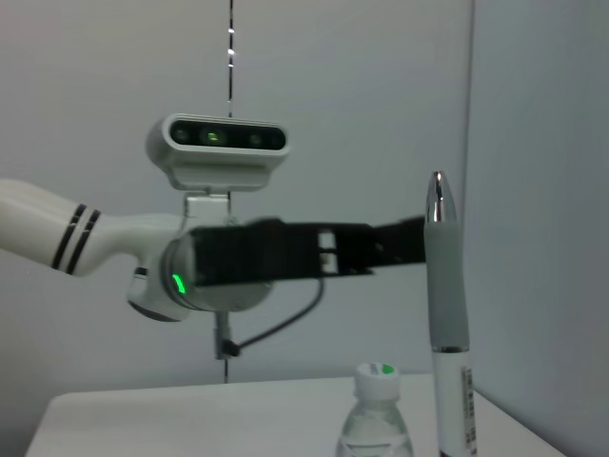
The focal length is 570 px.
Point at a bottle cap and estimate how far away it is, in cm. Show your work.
Location: (377, 380)
Opposite edges: (355, 381), (399, 381)
Size in pixels = 399 − 355 = 44 px
True size ≈ 3.0 cm
Distance from the camera = focal length × true size ÷ size in pixels = 570 × 3.0 ÷ 44 = 38.9 cm
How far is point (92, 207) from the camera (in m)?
0.795
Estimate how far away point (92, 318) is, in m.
0.808
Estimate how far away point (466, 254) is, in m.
0.902
